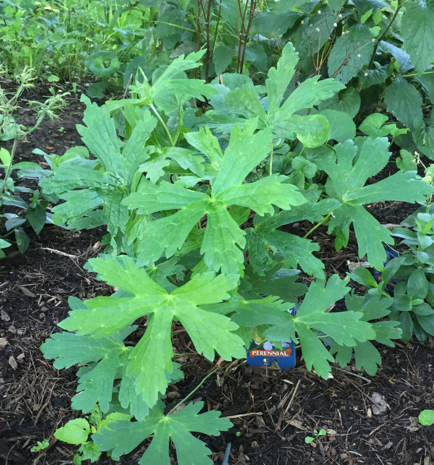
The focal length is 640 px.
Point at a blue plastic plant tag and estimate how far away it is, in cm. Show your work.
Position in the image: (272, 353)
Edges: (247, 360), (295, 347)
Size in the image = √((295 - 247)² + (360 - 347)²) = 50 px
Actual size ≈ 6.2 cm
Depth = focal length × actual size / size in the image = 640 × 6.2 / 50 = 79.4 cm
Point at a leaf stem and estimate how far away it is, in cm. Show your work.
Position in the image: (194, 389)
Edges: (167, 414), (218, 366)
Size in the image = √((218 - 167)² + (414 - 366)²) = 70 px
Actual size ≈ 7.8 cm
Depth = focal length × actual size / size in the image = 640 × 7.8 / 70 = 71.3 cm
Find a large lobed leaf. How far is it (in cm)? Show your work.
Position in the image: (158, 320)
Edges: (73, 310), (241, 341)
Size in the image = √((241 - 73)² + (341 - 310)²) = 171 px
Actual size ≈ 15.6 cm
Depth = focal length × actual size / size in the image = 640 × 15.6 / 171 = 58.4 cm
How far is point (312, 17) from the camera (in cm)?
104.4
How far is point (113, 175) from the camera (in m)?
0.65
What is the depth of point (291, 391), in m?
0.83
